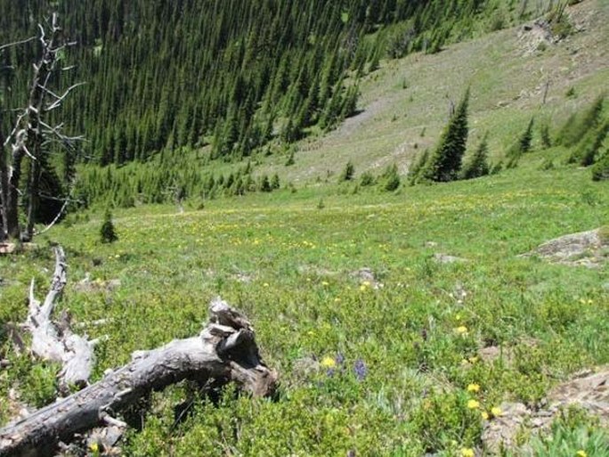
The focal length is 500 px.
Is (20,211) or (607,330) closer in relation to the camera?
(607,330)

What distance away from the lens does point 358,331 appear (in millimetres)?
6735

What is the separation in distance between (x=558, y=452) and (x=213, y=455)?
2.60 meters

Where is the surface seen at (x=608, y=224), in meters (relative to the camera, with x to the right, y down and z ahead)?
(9.84, -0.11, 16.09)

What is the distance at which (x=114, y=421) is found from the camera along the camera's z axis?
158 inches

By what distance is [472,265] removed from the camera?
12.3 meters

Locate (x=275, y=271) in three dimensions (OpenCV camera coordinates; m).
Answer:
(-0.75, 1.11, 12.91)

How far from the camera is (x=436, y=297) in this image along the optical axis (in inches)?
347

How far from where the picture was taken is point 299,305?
8.36 m

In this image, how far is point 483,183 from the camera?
1493 inches

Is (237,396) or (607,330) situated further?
(607,330)

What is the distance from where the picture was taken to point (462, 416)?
4.18 m

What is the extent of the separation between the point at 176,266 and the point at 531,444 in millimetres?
11441

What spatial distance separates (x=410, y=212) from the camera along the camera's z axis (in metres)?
25.6

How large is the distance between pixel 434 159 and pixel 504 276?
37498mm

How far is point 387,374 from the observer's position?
5286 millimetres

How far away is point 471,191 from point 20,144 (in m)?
28.6

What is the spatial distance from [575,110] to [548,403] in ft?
209

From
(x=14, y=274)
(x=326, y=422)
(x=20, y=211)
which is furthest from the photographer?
(x=20, y=211)

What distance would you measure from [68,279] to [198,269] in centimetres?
319

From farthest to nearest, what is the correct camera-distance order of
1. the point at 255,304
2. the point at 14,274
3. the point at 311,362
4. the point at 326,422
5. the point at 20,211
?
the point at 20,211 > the point at 14,274 > the point at 255,304 > the point at 311,362 > the point at 326,422

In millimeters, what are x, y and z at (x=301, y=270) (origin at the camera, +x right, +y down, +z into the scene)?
(-81, 1094, 12984)

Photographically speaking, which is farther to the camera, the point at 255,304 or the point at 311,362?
the point at 255,304
